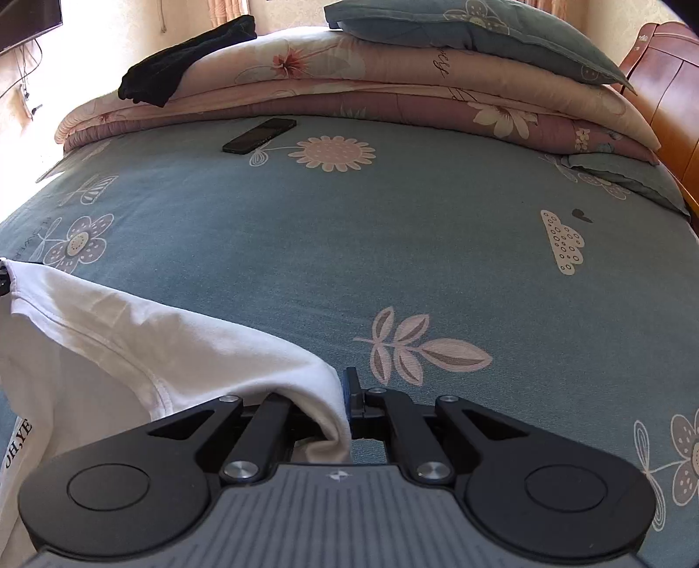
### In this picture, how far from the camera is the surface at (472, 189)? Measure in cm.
45.0 centimetres

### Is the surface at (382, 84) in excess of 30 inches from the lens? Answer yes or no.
No

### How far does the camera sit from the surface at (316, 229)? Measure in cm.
39.4 centimetres

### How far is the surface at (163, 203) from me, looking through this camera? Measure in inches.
18.1 inches

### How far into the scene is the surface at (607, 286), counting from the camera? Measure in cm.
31.7 centimetres

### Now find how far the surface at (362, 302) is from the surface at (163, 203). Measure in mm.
375 millimetres

